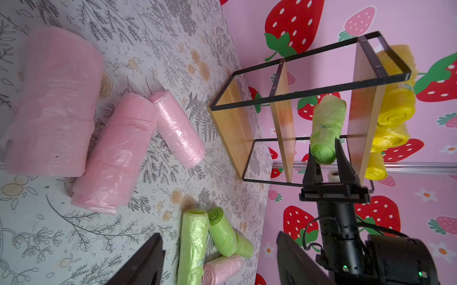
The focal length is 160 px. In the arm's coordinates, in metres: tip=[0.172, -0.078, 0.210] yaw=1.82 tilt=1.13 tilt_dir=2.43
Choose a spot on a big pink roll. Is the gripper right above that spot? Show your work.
Big pink roll: at (175, 129)
Where the gripper would land: (100, 204)
Offset right in the picture ~ 0.102 m
Offset up in the picture ~ 0.094 m
Picture right, in the arm's axes = (cos(yaw), sin(yaw)) = (cos(1.82), sin(1.82)) = (-0.247, 0.969)
Picture up, in the arm's axes = (-sin(yaw), cos(yaw)) = (-0.969, -0.247)
Move = offset right * picture right + offset up * picture up = 0.102 * (-0.247, 0.969) + 0.094 * (-0.969, -0.247) = (-0.116, 0.076) m
Goal = tip + move = (0.172, -0.078) + (-0.116, 0.076) = (0.056, -0.002) m
Distance to move = sqrt((-0.116)**2 + 0.076**2) = 0.139 m
Lined up (within 0.02 m)? 0.139 >= 0.02, so no
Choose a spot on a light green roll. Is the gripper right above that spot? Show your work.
Light green roll: at (221, 230)
Where the gripper would land: (100, 204)
Offset right in the picture ~ 0.254 m
Offset up in the picture ~ -0.111 m
Picture right, in the arm's axes = (cos(yaw), sin(yaw)) = (cos(1.82), sin(1.82)) = (-0.247, 0.969)
Picture up, in the arm's axes = (-sin(yaw), cos(yaw)) = (-0.969, -0.247)
Move = offset right * picture right + offset up * picture up = 0.254 * (-0.247, 0.969) + (-0.111) * (-0.969, -0.247) = (0.045, 0.274) m
Goal = tip + move = (0.172, -0.078) + (0.045, 0.274) = (0.217, 0.196) m
Distance to move = sqrt(0.045**2 + 0.274**2) = 0.278 m
Lined up (within 0.02 m)? 0.278 >= 0.02, so no
